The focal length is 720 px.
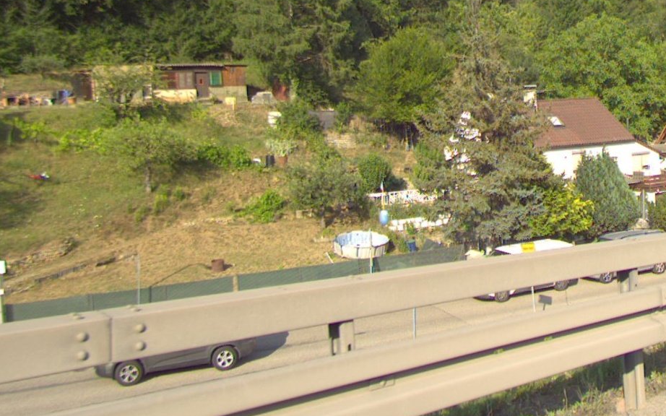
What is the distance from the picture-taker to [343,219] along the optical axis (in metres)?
42.7

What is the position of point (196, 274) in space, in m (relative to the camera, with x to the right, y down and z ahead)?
(-6.11, 2.90, 35.40)

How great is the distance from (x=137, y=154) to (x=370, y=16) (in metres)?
37.7

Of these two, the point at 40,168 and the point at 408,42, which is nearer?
the point at 40,168

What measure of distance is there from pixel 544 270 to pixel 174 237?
19.6 meters

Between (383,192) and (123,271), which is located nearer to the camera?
(123,271)

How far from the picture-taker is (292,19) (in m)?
53.8

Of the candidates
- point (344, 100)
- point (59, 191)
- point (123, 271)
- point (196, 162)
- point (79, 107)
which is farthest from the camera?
point (344, 100)

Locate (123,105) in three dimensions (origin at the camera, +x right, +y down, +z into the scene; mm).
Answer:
(-13255, -6482, 49155)

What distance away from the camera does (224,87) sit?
56205mm

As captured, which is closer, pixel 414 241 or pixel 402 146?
pixel 414 241

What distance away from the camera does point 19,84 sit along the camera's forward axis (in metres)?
53.3

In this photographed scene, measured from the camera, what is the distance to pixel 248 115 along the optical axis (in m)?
52.7

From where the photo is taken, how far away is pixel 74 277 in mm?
35173

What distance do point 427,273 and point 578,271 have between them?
6.66 metres

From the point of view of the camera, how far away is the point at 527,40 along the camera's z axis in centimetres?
6771

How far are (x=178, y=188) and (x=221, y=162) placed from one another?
4590mm

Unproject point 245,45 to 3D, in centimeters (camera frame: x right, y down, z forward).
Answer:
(-600, -1095, 5112)

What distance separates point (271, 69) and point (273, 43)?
682 centimetres

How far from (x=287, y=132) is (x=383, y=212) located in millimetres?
12406

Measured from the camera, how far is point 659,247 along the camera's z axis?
1248 inches

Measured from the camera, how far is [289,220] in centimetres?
4213

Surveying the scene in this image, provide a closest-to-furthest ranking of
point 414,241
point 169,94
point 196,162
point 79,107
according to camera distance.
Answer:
point 414,241
point 196,162
point 79,107
point 169,94
